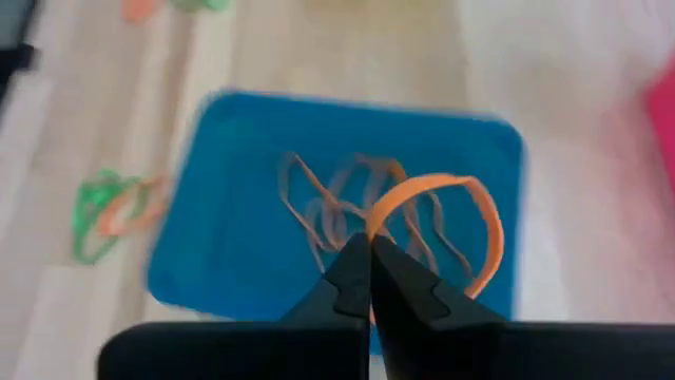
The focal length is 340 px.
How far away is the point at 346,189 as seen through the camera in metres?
0.243

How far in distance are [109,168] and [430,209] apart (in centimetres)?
26.0

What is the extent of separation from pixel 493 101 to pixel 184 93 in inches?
9.90

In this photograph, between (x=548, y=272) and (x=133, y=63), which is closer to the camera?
(x=548, y=272)

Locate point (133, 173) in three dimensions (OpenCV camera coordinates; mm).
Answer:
(-168, -15, 278)

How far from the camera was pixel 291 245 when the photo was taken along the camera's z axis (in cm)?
23.9

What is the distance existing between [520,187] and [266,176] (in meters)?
0.169

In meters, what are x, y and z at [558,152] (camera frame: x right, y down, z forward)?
(0.150, -0.027, 0.233)

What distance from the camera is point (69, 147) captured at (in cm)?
29.5

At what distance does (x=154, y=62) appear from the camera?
1.013 feet

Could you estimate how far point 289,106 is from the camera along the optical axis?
207 millimetres

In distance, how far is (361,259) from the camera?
0.284 ft

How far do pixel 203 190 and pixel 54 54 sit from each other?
25.8 centimetres

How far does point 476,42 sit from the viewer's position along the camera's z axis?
0.875 feet

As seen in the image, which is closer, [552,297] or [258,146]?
[552,297]

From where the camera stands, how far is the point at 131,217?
0.266 meters

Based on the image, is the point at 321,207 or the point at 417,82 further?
the point at 417,82
